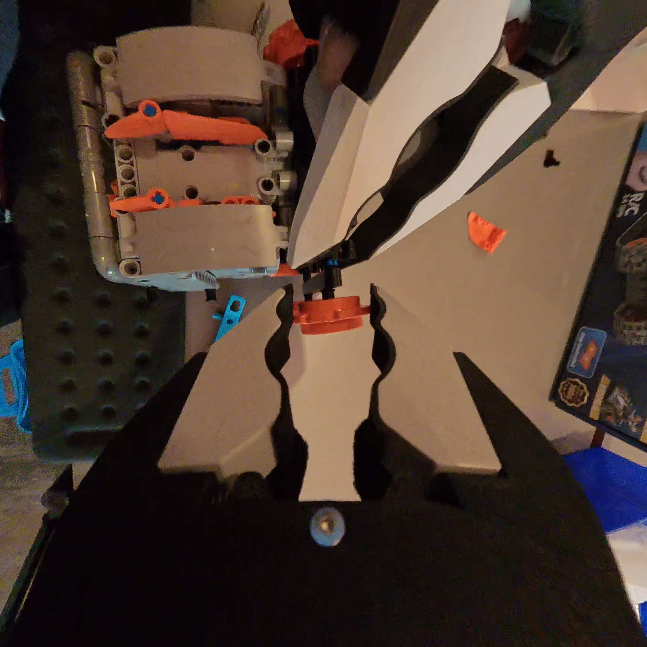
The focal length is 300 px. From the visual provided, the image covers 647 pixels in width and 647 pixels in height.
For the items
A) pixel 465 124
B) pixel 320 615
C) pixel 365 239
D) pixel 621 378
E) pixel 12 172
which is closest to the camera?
pixel 320 615

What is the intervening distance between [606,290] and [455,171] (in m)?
0.319

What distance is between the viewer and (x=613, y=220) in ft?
1.016

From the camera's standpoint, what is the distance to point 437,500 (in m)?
0.067

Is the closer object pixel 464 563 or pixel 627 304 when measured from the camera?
pixel 464 563

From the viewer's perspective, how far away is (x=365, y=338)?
29.1 cm

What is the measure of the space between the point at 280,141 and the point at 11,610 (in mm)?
411

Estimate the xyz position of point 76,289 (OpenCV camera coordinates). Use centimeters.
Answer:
(-16.7, -2.4, 21.0)

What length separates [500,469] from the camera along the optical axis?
6.2cm

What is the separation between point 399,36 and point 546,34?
5.9cm

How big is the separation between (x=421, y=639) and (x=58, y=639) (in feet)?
0.152

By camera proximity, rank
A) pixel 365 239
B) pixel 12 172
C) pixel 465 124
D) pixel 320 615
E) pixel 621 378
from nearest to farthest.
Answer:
pixel 320 615, pixel 465 124, pixel 365 239, pixel 12 172, pixel 621 378

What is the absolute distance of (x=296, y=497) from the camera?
1.018 feet

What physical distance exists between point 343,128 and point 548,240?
12.97 inches

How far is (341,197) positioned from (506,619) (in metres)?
0.101

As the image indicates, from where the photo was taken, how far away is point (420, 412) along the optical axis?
73mm

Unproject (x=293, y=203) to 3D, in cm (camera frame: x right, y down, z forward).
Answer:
(-1.2, -5.2, 13.0)

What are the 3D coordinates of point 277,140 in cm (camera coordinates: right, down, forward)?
(-1.8, -7.4, 12.1)

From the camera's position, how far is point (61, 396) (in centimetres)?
22.4

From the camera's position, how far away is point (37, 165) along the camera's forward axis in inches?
7.43

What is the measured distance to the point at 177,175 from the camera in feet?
0.401

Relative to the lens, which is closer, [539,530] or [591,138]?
[539,530]
